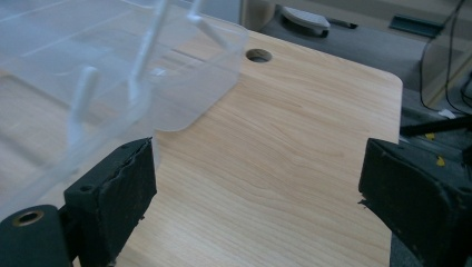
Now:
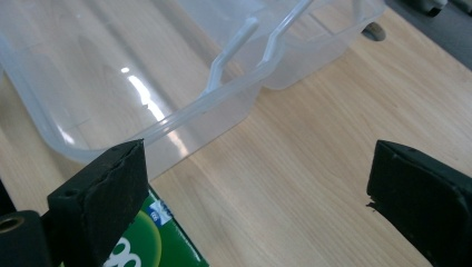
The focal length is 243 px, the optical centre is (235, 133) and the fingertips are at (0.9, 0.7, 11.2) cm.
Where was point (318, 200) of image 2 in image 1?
[255, 220]
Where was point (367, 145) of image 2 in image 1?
[286, 148]
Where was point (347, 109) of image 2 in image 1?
[257, 124]
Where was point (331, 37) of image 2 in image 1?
[203, 63]
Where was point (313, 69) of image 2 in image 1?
[212, 100]
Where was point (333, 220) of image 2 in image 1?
[276, 235]
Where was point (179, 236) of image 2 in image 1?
out of view
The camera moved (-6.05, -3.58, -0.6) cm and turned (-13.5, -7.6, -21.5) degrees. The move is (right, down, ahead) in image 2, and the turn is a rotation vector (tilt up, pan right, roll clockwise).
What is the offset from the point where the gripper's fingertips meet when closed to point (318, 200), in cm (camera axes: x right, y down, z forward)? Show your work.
Same point in image 1: (255, 220)
Lens distortion: small
Without the rotation = (255, 220) rotated by (13.5, 7.6, 21.5) degrees = (264, 168)
Disparity in x = 264 - 318 = -54 px
Pixels from centre = 264 - 235 = 29 px
Depth = (focal length * move right - pixels from centre * move ahead) / disparity = (243 * (-6.05) - 29 * (-0.6)) / (-54) = (-1470.15 - (-17.4)) / (-54) = -1452.75 / (-54) = 26.9 cm
Right of the camera = (x - centre x) * depth / focal length = (318 - 235) * 26.9 / 243 = 9.2 cm
Down from the camera = (y - centre y) * depth / focal length = (200 - 133) * 26.9 / 243 = 7.4 cm
From the fingertips = (right, down, depth) - fingertips = (9.2, 7.4, 26.9) - (0.9, 0.7, 11.2) = (8.3, 6.7, 15.7) cm
Would the fingertips close on that exact spot? no
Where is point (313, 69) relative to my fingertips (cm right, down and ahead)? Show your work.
Same point in image 1: (212, 100)
Lens distortion: small
Without the rotation = (212, 100) rotated by (13.5, 7.6, 21.5) degrees = (269, 39)
Disparity in x = 269 - 313 = -44 px
Pixels from centre = 269 - 235 = 34 px
Depth = (focal length * move right - pixels from centre * move ahead) / disparity = (243 * (-6.05) - 34 * (-0.6)) / (-44) = (-1470.15 - (-20.4)) / (-44) = -1449.75 / (-44) = 32.9 cm
Right of the camera = (x - centre x) * depth / focal length = (313 - 235) * 32.9 / 243 = 10.6 cm
Down from the camera = (y - centre y) * depth / focal length = (69 - 133) * 32.9 / 243 = -8.7 cm
From the fingertips = (right, down, depth) - fingertips = (10.6, -8.7, 32.9) - (0.9, 0.7, 11.2) = (9.7, -9.4, 21.7) cm
Would the fingertips close on that exact spot? no
